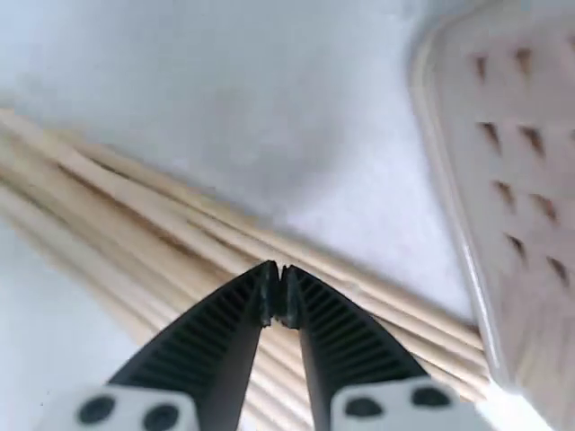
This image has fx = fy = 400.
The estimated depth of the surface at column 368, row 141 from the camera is 6 inches.
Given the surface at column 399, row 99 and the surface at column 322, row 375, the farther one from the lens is the surface at column 399, row 99.
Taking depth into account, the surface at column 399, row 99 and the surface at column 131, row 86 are 3 inches apart.
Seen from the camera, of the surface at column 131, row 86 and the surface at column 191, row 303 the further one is the surface at column 191, row 303.
